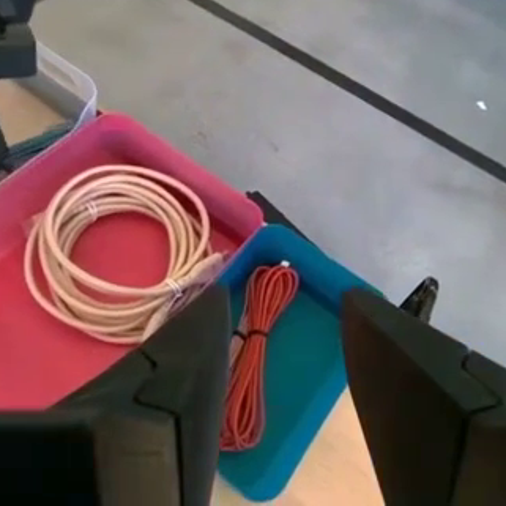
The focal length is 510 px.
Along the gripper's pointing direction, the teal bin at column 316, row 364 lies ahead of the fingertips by 27.1 cm.
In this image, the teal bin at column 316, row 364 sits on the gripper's right.
